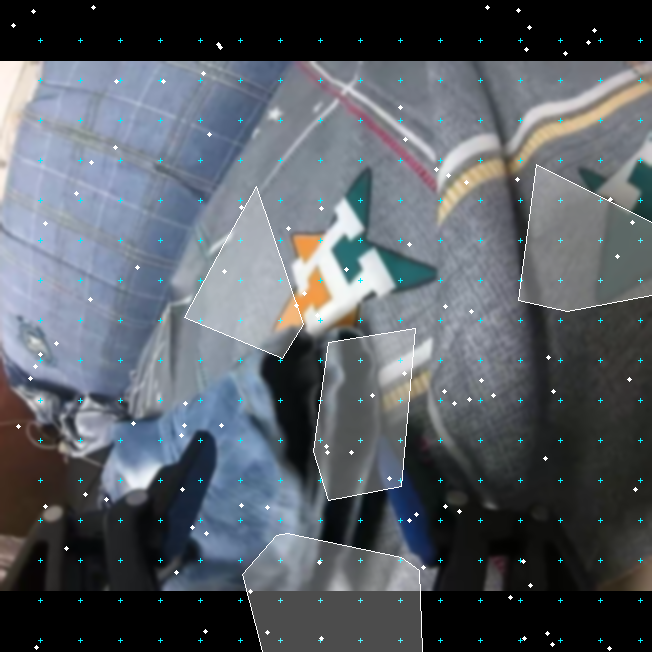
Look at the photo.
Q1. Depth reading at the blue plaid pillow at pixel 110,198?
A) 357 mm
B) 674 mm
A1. A

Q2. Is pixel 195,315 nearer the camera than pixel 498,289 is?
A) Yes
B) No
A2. B

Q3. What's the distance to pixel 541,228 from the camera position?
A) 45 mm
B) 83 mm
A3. B

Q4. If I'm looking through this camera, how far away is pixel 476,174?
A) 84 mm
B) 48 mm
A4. A

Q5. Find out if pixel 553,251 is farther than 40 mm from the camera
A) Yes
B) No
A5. A

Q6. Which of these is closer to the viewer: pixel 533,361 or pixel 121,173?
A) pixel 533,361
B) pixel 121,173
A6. A

